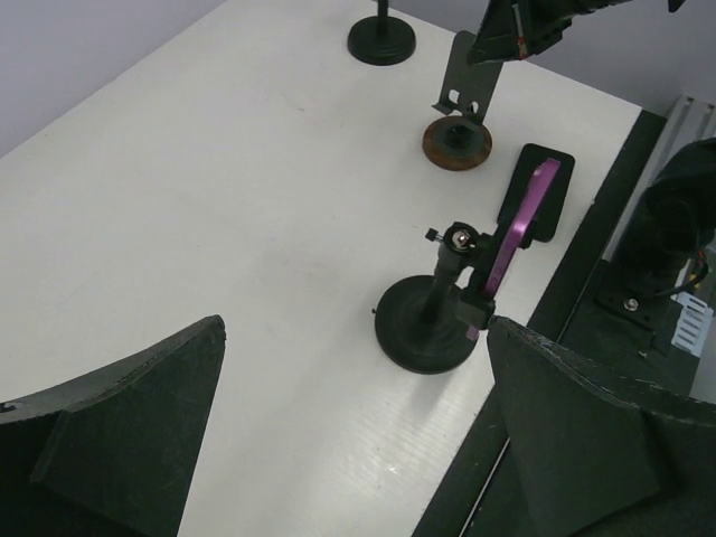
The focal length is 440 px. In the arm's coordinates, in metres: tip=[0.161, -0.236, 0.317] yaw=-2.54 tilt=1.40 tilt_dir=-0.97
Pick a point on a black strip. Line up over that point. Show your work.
Black strip: pixel (451, 506)
Where the gripper would land: (362, 452)
Error right in the picture ≈ 0.081 m
Error up in the picture ≈ -0.046 m
Picture right, in the arm's axes = (cos(yaw), sin(yaw)) = (cos(-2.54), sin(-2.54)) = (-0.824, -0.566)
Picture up, in the arm's axes = (-sin(yaw), cos(yaw)) = (0.566, -0.824)
Move = error right · picture right + error up · picture up = 0.081 · (-0.824, -0.566) + (-0.046) · (0.566, -0.824) = (-0.093, -0.008) m
New position = tip + move = (0.161, -0.236) + (-0.093, -0.008) = (0.068, -0.244) m
Distance to move = √((-0.093)² + (-0.008)²) = 0.093 m
Lined up to begin with (within 0.02 m)? 0.093 ≥ 0.02, so no
